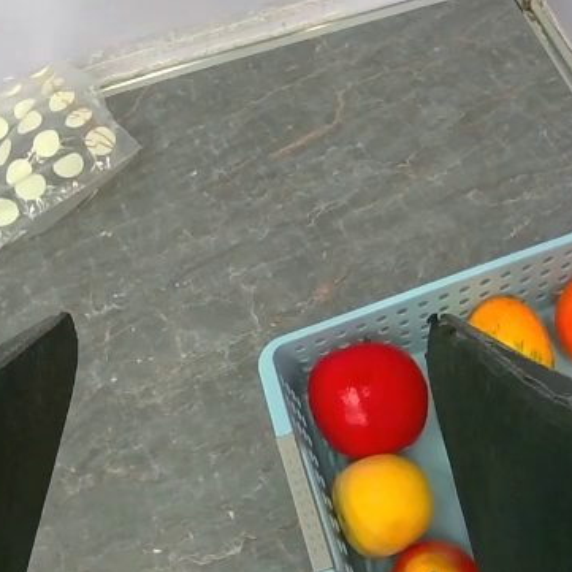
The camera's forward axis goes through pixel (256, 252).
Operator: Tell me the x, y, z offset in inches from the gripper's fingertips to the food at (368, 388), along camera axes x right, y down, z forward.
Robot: (2.9, 2.8, 9.6)
